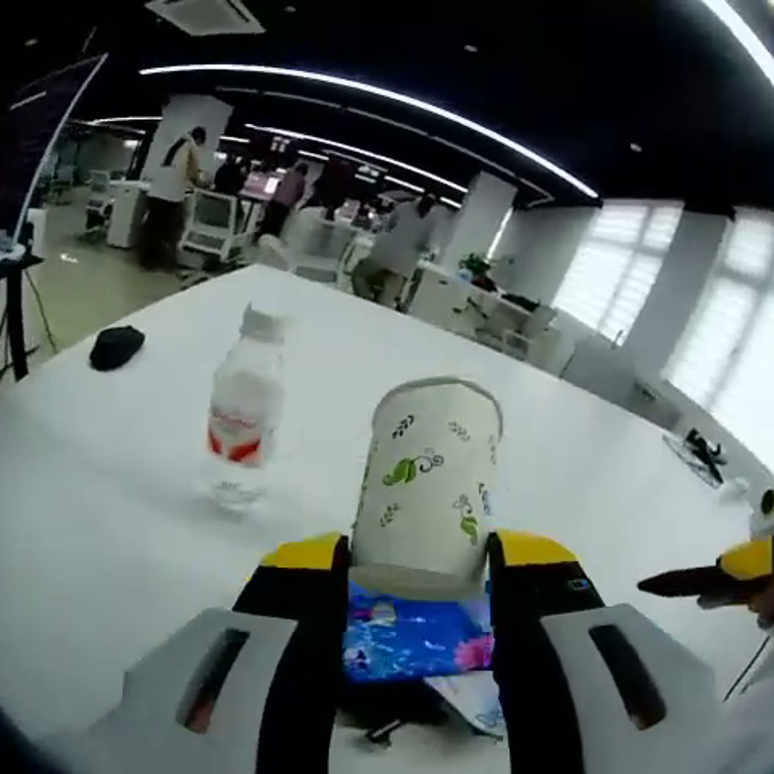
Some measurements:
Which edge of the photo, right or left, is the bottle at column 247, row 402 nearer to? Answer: left
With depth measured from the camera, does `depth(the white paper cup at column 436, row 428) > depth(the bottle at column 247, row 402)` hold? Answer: no
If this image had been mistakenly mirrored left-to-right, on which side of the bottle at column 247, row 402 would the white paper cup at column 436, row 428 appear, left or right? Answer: left
